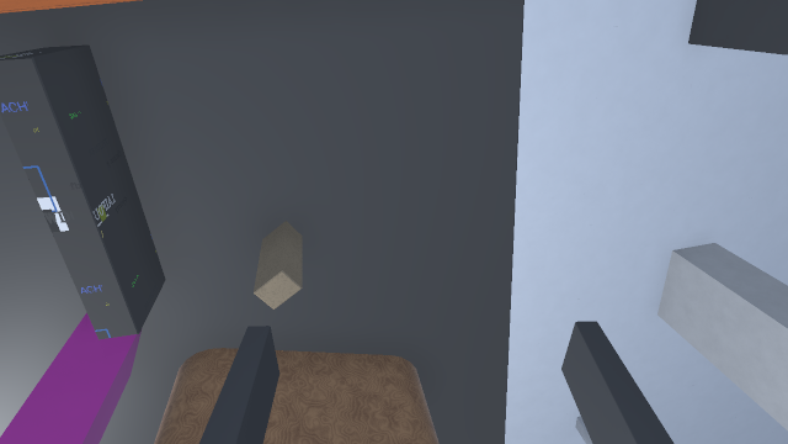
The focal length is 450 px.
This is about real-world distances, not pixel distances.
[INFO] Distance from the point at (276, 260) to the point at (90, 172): 140 millimetres
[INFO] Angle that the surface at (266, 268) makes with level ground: 90 degrees
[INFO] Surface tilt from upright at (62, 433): 0 degrees
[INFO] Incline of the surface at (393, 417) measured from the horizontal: 90 degrees
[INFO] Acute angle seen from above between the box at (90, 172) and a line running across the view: 88 degrees
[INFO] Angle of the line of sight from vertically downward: 28 degrees
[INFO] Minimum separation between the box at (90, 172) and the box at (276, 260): 92 millimetres
